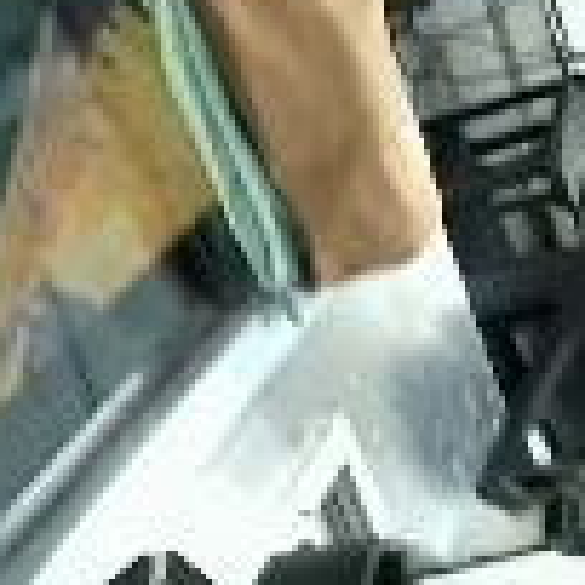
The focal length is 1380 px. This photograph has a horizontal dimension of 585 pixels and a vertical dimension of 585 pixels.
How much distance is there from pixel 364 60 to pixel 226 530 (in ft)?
0.966

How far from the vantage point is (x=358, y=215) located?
0.856 meters

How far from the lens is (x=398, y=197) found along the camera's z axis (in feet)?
2.842

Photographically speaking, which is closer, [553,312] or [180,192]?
[180,192]

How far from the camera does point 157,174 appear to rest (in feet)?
2.624

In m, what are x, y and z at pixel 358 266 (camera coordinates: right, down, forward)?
(0.041, -0.016, 0.870)

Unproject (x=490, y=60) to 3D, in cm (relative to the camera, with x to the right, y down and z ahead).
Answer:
(47.1, -55.6, 343.0)

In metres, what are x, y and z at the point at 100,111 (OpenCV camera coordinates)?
(-0.105, -0.099, 0.756)

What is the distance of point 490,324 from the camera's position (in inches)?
80.55

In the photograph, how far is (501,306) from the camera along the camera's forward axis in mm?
2007

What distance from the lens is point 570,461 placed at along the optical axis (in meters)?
2.105

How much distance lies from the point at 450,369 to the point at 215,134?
406 mm

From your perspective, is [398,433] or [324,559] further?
[398,433]

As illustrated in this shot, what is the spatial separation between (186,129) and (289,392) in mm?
180

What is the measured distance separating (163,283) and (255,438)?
115 mm

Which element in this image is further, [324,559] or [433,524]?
[433,524]

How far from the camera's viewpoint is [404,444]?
3.401 feet

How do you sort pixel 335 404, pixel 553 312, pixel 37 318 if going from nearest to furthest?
pixel 37 318 < pixel 335 404 < pixel 553 312

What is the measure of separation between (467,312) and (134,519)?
1.941 ft

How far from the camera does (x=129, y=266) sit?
75.6cm

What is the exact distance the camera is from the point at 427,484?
3.490 feet

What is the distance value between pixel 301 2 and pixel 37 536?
1.187ft

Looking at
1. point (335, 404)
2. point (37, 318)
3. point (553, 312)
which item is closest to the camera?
point (37, 318)
